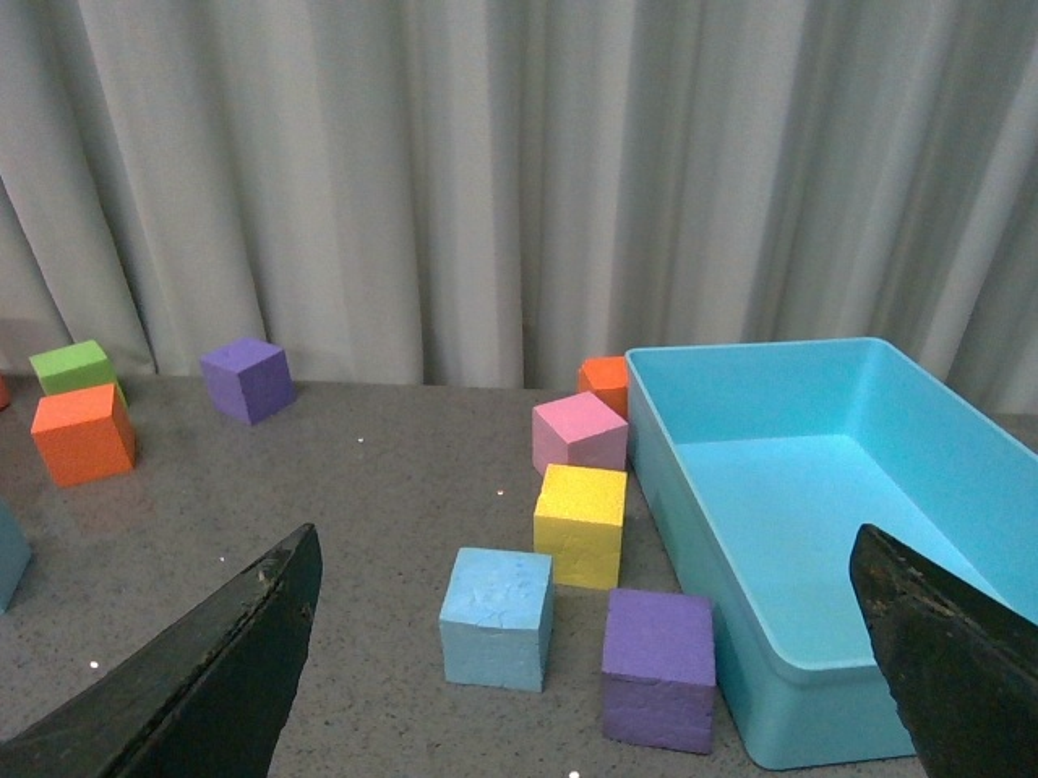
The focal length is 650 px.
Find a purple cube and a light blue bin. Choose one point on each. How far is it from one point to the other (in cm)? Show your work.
Purple cube: at (659, 668), depth ~ 33.1 cm
Light blue bin: at (819, 713), depth ~ 30.9 cm
Offset in the image plane ~ 7.5 cm
Depth offset = 33.1 - 30.9 = 2.2 cm
Straight-line distance = sqrt(offset in the image plane**2 + depth offset**2) = sqrt(7.5**2 + 2.2**2) = 7.8 cm
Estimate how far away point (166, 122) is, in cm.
56.7
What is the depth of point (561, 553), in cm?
44.5
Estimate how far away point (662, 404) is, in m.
0.585
